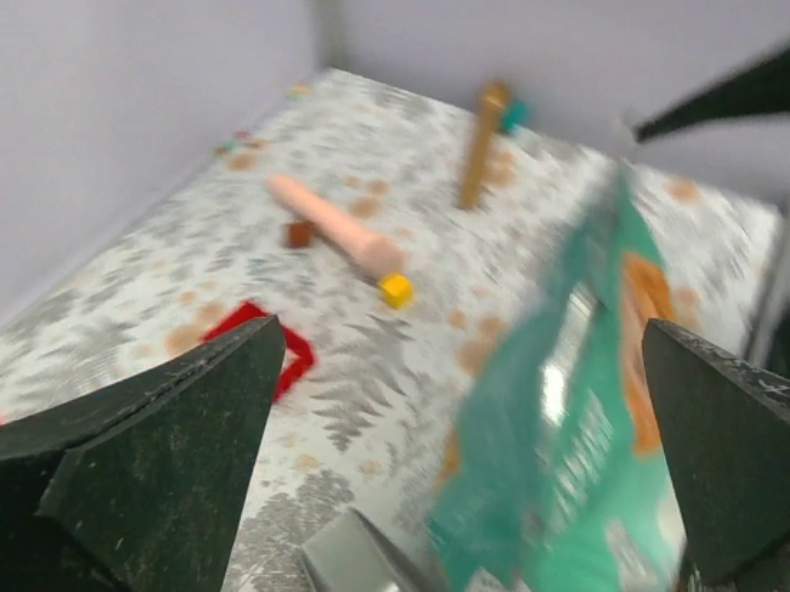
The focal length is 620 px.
| gripper tip distance to the soft foil pouch at pixel (602, 523) | 175 millimetres |
